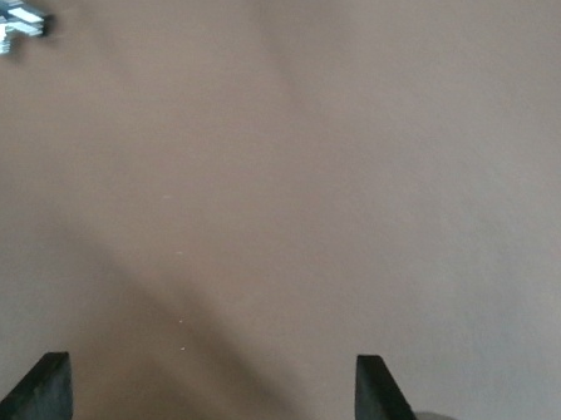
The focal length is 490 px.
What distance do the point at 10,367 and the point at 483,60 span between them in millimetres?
437

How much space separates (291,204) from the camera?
31.2cm

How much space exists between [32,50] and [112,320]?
20.6 cm

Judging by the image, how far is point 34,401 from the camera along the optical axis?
12.1 centimetres

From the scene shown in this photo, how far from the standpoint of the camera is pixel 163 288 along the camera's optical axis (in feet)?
1.16

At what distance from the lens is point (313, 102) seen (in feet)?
0.93

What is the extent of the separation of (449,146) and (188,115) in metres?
0.15

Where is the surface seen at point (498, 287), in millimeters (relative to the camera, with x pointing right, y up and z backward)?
(136, -49, -315)

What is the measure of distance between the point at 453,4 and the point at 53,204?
0.934ft

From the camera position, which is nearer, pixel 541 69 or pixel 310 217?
pixel 541 69

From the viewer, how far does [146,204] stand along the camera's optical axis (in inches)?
12.87

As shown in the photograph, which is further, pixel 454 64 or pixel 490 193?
pixel 490 193

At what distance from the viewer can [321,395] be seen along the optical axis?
37.3 centimetres

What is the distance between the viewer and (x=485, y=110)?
273 mm

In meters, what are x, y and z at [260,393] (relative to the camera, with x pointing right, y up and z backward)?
(-0.016, -0.142, -0.381)

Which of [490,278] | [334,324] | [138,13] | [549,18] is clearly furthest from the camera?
[334,324]

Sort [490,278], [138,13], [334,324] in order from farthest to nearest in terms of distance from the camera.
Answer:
[334,324] → [490,278] → [138,13]

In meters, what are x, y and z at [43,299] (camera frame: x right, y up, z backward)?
(-0.189, -0.071, -0.376)

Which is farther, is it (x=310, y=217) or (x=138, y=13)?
(x=310, y=217)

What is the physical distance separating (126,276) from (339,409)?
19.0 centimetres

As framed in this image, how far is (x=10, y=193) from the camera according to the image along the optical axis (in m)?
0.34

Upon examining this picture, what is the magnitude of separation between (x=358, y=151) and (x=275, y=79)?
2.54 inches

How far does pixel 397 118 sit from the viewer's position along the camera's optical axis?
0.28 m
